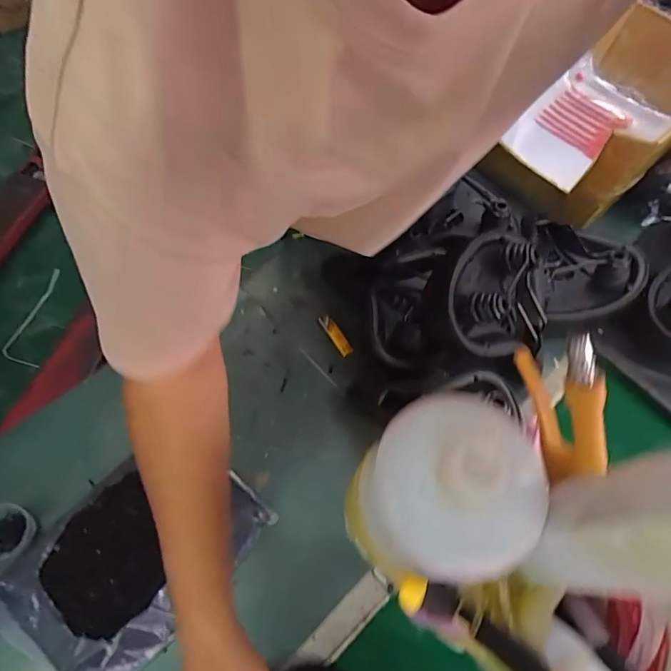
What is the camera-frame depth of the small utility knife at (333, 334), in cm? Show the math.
Edges: (322, 316), (349, 354)
Real size across the view: about 8.0 cm
Size in pixels = sqrt((349 - 322)^2 + (354 - 316)^2) = 47 px
Focal length: about 450 px
Distance from the camera = focal length * real size / size in pixels = 450 * 8.0 / 47 = 76.6 cm
